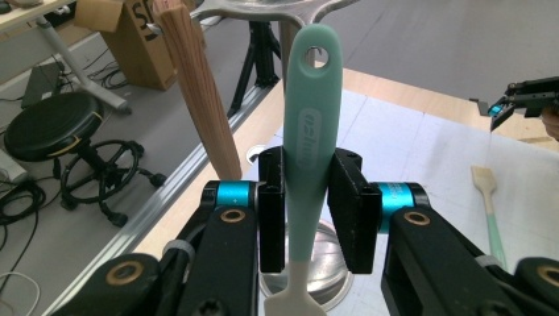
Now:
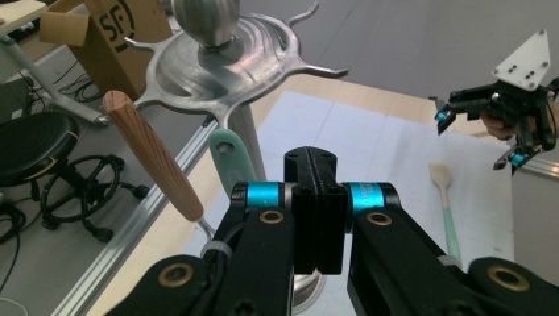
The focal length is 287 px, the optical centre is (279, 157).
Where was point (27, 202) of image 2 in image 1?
[48, 181]
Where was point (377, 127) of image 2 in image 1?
[414, 124]
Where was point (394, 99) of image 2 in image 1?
[433, 98]
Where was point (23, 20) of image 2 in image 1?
[59, 3]
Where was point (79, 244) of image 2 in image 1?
[94, 226]
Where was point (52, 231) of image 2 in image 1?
[69, 211]
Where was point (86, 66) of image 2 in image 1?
[115, 53]
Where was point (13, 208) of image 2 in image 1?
[35, 186]
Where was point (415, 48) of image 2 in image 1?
[447, 55]
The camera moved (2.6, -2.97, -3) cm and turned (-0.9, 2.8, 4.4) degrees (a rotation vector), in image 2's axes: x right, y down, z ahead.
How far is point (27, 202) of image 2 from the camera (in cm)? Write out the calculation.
Match in image 1: (48, 181)
Lens distortion: small
Corrected for the turn = (48, 181) rotated by (0.9, -2.8, -4.4) degrees = (27, 196)
Shift in y = 196 - 202 = -6 px, too small to triangulate
Depth ~ 132.3 cm
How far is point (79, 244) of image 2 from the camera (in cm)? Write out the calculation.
Match in image 1: (94, 226)
Lens distortion: small
Corrected for the turn = (94, 226) rotated by (0.9, -2.8, -4.4) degrees = (80, 238)
Shift in y = 238 - 244 = -6 px, too small to triangulate
Depth ~ 117.7 cm
